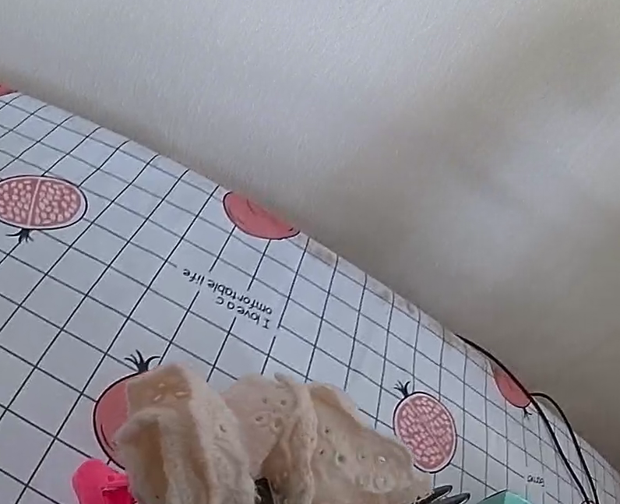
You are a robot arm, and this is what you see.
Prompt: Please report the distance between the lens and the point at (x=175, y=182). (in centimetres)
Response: 37.5 centimetres

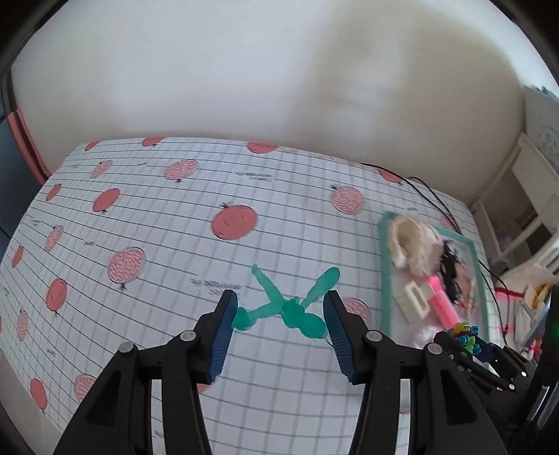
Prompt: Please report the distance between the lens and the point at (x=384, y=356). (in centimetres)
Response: 6.1 centimetres

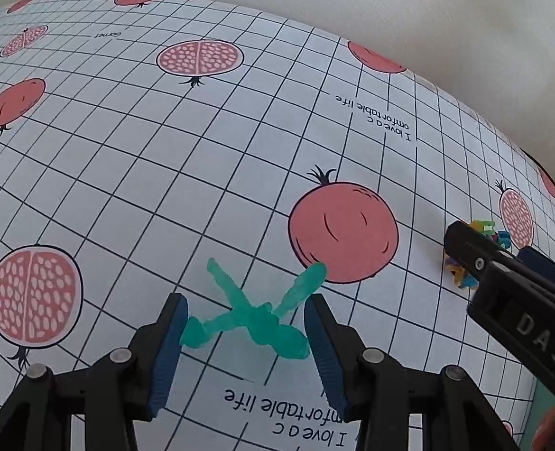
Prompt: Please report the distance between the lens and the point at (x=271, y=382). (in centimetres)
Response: 12.5 centimetres

